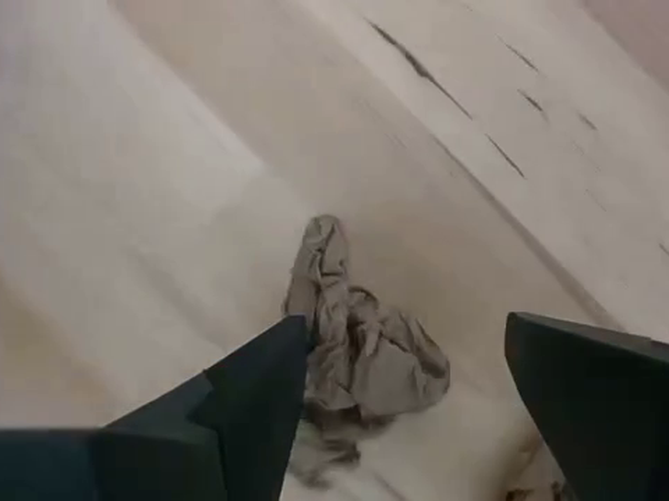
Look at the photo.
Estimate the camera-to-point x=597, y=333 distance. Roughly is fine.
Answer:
~8 cm
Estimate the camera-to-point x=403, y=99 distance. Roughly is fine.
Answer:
~14 cm
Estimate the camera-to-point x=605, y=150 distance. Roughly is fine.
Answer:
~13 cm
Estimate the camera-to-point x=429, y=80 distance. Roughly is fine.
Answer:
~14 cm
